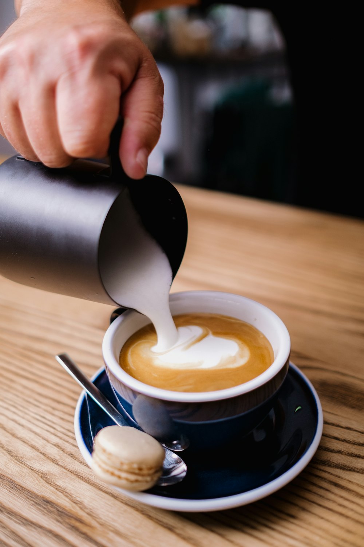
(1) Report the depth value at the navy blue saucer.
Options: 10.2 inches | 15.3 inches
Solution: 15.3 inches
(2) Estimate how far from the lens the cup rim near <197, 395> is.
Options: 23.5 inches | 14.3 inches
Solution: 14.3 inches
(3) Quick one: is the coffee cup near <202, 405> under 7 inches wide?
Options: No | Yes
Solution: Yes
(4) wondering how long the cup rim near <197, 395> is
Options: 2.4 inches | 4.2 inches
Solution: 4.2 inches
(5) Estimate the macaron near <127, 458>'s real width, not how big it looks in the image.
Options: 0.7 inches | 1.5 inches
Solution: 1.5 inches
(6) How long is the navy blue saucer, as best you can tell?
Options: 3.0 inches | 5.5 inches
Solution: 5.5 inches
